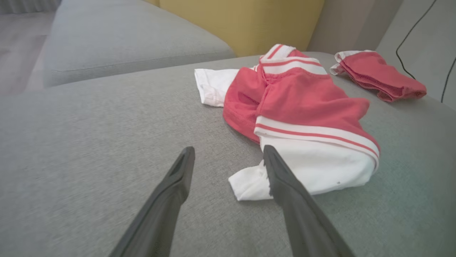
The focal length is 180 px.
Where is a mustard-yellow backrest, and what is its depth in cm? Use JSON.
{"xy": [254, 24], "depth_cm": 56.6}
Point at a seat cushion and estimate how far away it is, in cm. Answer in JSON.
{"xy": [97, 133], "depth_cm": 18.5}
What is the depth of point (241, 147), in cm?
19.0
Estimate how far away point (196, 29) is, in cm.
68.5
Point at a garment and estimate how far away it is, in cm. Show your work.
Position in the image: (289, 109)
Endpoints: (244, 67), (371, 174)
Apparent span = sqrt((371 - 244)^2 + (174 - 67)^2) = 166 px
Physical span: about 16.1 cm
Depth = focal length * physical span / apparent span = 180 * 16.1 / 166 = 17.5 cm
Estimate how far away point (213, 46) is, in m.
0.597
